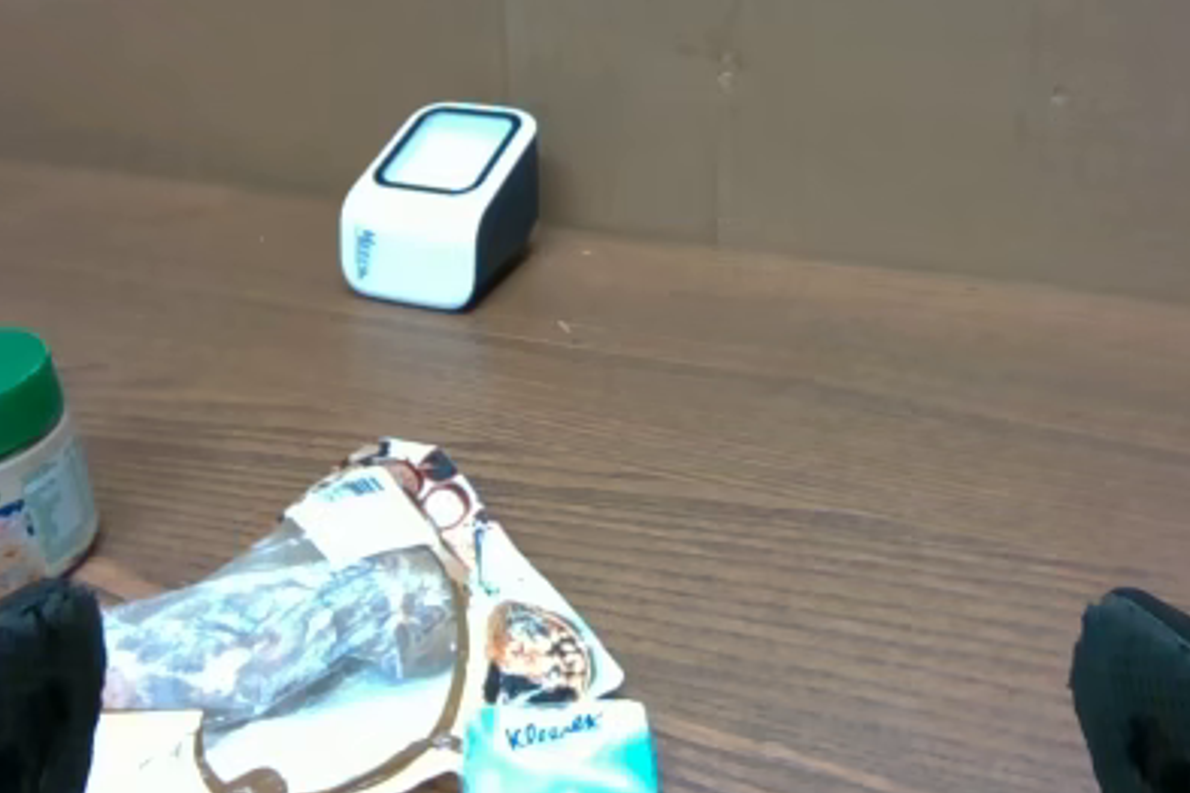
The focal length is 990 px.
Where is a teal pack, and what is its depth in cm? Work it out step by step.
Pixel: (555, 758)
Edges: (464, 761), (652, 761)
Size in pixels = 652 - 464 = 188 px
True size: about 5.1 cm
Depth = focal length * true size / size in pixels = 990 * 5.1 / 188 = 26.9 cm
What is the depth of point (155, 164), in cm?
81.1
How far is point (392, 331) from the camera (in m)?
0.55
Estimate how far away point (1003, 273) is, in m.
0.60
